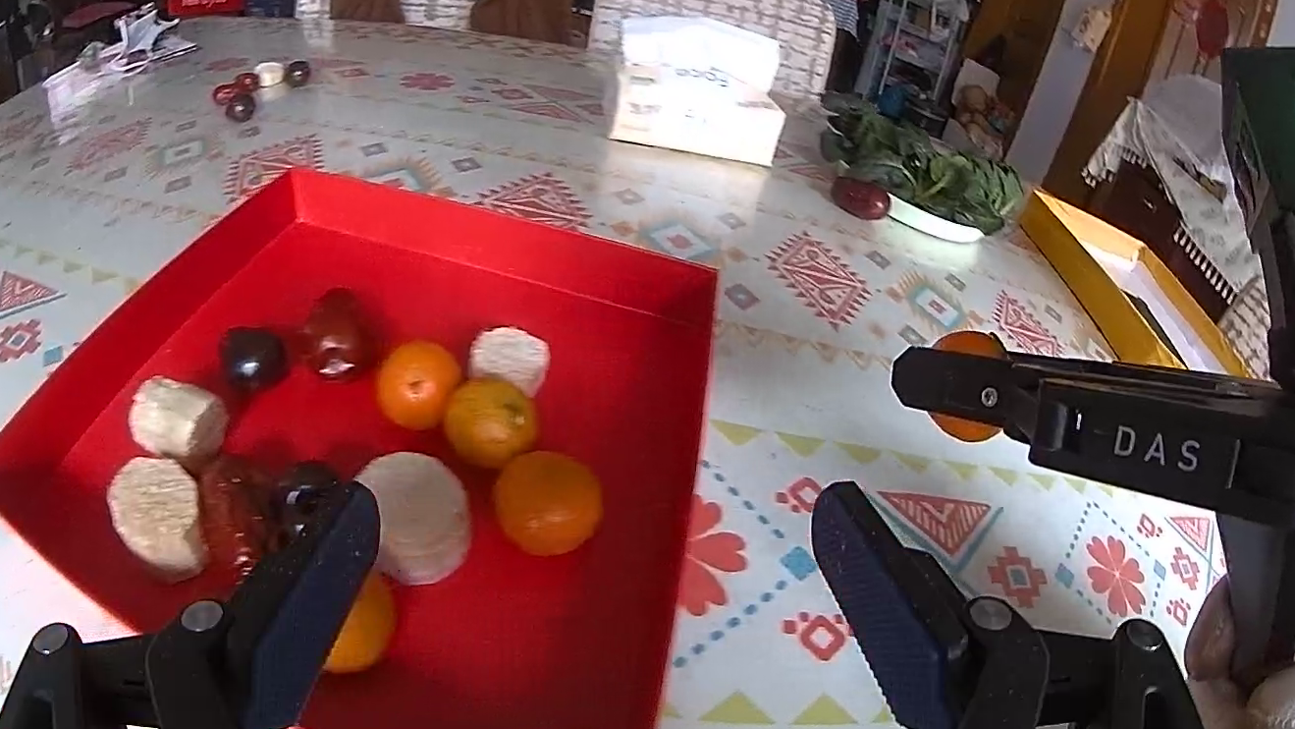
Q1. 70 millimeters: is the orange located at (547,493) wider than that?
A1. no

Q2. Which object has the greater depth, the red tray or the tissue box located at (667,112)?
A2. the tissue box

Q3. Estimate how far from the lens the orange located at (547,493) is. Report lengths in millimeters.
A3. 179 millimeters

